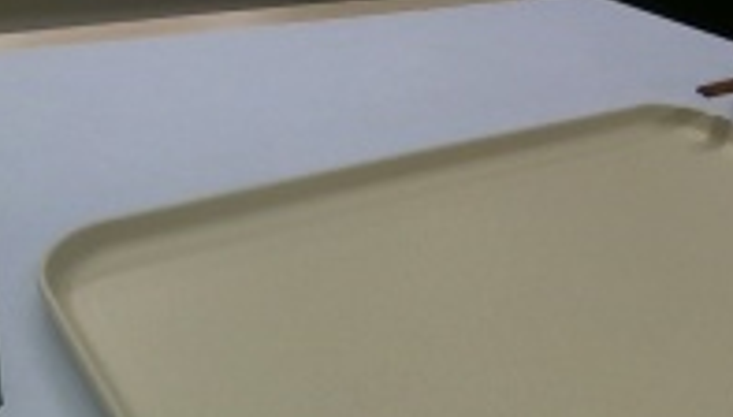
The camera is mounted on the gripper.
(1) Checking: how far is the point at <533, 173> from the point at <567, 76>?
[1] 9.0 cm
[2] 16.7 cm
Solution: 2
(2) Next: the point at <507, 147> or the point at <556, 370>, which is closer to the camera?
[1] the point at <556, 370>
[2] the point at <507, 147>
Solution: 1
(3) What distance is the point at <567, 76> from the camera at?
[1] 82.5 cm
[2] 54.0 cm
Solution: 2
